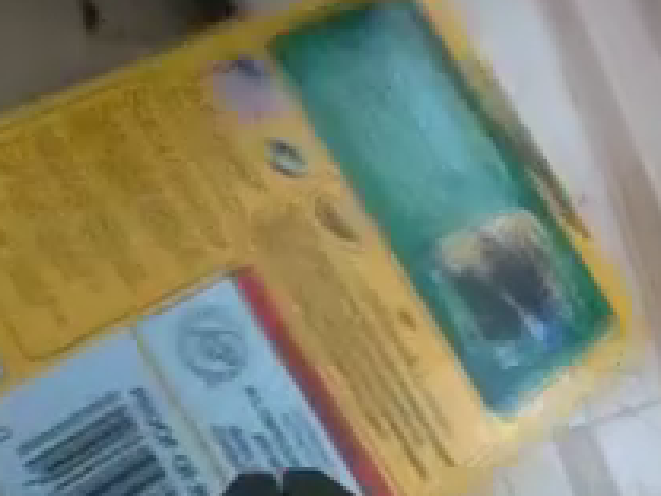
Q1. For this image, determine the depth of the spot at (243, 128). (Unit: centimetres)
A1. 13.8 cm.

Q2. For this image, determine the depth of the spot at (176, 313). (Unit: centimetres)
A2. 12.3 cm.

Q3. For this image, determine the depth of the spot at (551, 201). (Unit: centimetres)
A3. 16.0 cm.

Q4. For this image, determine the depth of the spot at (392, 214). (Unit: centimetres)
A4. 14.4 cm.

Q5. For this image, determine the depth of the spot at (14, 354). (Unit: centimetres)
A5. 11.2 cm.

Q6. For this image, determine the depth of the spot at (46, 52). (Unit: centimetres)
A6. 13.6 cm.

